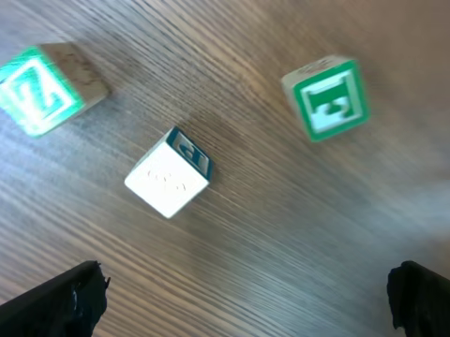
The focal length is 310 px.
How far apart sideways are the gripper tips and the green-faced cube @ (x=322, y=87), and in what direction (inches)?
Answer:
1.3 inches right
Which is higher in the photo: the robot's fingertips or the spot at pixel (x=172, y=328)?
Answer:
the robot's fingertips
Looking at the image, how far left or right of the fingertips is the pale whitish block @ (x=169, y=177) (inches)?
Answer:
1.6 inches left
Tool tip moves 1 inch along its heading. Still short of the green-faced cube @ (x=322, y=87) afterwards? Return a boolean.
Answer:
true
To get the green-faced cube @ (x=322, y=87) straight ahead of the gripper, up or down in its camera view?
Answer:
up
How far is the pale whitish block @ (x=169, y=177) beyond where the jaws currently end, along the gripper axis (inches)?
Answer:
2.4 inches
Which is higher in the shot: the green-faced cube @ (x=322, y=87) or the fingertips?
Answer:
the green-faced cube @ (x=322, y=87)
